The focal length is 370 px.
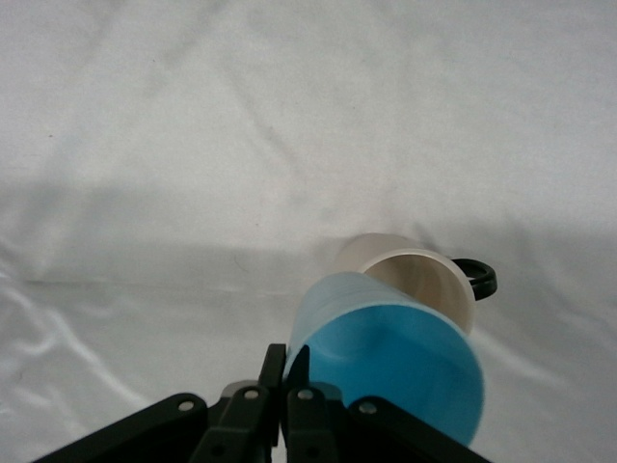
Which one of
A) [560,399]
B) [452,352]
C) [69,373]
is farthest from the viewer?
[560,399]

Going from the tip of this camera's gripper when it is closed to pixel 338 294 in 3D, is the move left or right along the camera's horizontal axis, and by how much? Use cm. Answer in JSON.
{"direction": "right", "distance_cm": 2.2}

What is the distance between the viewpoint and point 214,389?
1.124ft

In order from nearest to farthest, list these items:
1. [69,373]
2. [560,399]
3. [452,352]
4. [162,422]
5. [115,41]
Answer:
[162,422], [452,352], [115,41], [69,373], [560,399]

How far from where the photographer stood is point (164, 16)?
288mm

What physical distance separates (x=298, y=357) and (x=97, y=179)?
25.1cm

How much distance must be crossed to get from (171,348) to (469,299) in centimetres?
25.4

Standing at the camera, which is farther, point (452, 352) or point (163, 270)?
point (163, 270)

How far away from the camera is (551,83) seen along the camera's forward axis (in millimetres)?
311

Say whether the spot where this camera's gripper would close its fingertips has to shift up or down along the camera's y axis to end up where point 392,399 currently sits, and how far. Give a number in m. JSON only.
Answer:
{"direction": "down", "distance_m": 0.020}

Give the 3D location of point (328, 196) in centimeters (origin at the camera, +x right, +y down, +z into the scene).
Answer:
(1.4, -3.3, 31.8)

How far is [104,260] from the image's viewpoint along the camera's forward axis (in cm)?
31.7

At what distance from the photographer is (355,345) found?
0.22m

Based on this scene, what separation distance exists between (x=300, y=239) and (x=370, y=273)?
6.8 cm

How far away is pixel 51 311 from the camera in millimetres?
321

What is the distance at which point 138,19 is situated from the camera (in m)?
0.29

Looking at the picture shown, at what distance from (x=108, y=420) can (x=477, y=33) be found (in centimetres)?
46.7

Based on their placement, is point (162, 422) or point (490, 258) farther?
point (490, 258)

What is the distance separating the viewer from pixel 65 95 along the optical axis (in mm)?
293

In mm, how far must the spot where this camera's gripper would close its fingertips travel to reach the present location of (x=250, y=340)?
181

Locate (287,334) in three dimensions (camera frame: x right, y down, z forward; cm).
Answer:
(-2.1, 8.9, 33.7)

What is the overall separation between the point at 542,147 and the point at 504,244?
8.9 centimetres

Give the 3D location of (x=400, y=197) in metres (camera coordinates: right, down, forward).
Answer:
(0.077, -0.033, 0.321)

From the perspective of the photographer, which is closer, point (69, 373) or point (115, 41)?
point (115, 41)

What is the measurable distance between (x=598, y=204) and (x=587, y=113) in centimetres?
8.0

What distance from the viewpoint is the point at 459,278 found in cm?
24.5

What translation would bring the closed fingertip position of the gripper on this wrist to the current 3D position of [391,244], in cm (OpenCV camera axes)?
(7.0, -5.6, 11.1)
